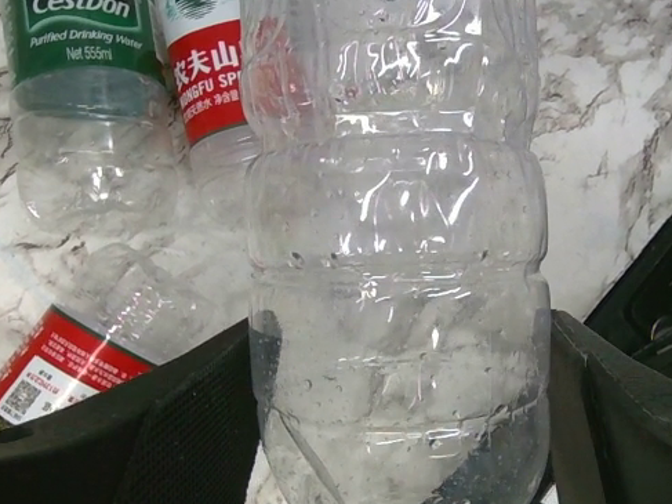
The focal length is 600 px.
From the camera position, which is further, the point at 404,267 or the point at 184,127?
the point at 184,127

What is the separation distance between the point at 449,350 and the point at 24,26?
25.9 centimetres

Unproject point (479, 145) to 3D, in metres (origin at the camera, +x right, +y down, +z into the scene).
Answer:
(0.026, -0.019, 0.104)

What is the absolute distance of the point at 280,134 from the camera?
109 millimetres

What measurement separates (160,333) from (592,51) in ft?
1.104

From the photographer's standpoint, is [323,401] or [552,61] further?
[552,61]

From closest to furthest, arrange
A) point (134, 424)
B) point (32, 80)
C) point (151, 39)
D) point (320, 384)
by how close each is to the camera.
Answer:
1. point (134, 424)
2. point (320, 384)
3. point (32, 80)
4. point (151, 39)

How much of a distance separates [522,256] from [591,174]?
31.5 cm

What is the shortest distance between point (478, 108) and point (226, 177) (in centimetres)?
20.2

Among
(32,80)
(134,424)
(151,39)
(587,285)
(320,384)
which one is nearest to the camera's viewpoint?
(134,424)

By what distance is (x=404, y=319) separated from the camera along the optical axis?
10.0 centimetres

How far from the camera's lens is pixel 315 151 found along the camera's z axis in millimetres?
104

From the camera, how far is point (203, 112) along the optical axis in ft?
0.945

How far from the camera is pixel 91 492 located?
0.237ft

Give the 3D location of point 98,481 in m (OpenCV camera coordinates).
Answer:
(-0.027, 0.026, 0.074)

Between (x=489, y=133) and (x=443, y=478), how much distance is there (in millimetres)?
62

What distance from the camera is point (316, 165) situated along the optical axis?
4.08 inches

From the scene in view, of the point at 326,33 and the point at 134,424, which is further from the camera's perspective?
the point at 326,33

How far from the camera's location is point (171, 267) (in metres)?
0.328

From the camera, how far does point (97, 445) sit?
76 mm

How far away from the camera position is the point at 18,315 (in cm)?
31.2

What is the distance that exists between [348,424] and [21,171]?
23.4cm

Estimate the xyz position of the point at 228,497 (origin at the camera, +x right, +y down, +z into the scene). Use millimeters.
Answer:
(-19, 46, 116)
